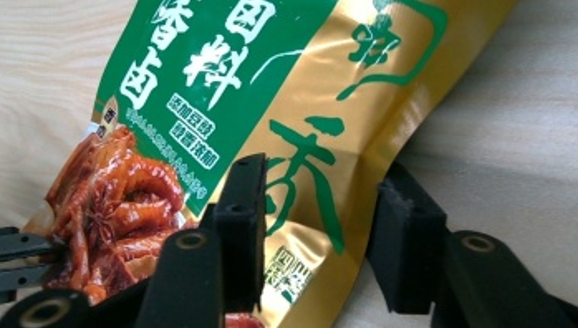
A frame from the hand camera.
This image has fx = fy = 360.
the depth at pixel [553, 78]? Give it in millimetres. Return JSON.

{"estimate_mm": 93}

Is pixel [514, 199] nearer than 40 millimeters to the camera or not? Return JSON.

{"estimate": false}

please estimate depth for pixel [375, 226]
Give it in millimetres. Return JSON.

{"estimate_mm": 84}

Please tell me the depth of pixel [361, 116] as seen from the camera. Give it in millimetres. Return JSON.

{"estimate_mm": 98}

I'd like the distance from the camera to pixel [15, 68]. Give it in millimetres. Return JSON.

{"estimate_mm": 243}

